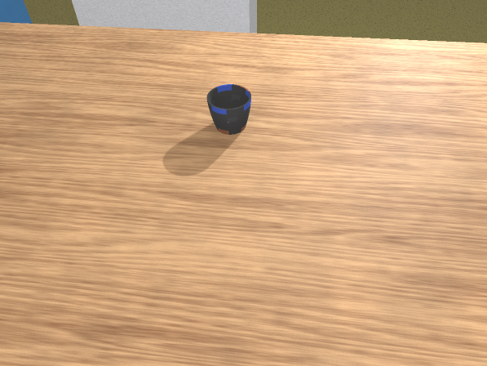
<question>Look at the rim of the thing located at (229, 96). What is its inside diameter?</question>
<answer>Approx. 4.2 centimetres</answer>
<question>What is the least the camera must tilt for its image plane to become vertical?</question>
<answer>Approx. 46°</answer>
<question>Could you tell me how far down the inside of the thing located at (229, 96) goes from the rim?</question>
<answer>Approx. 3.3 centimetres</answer>
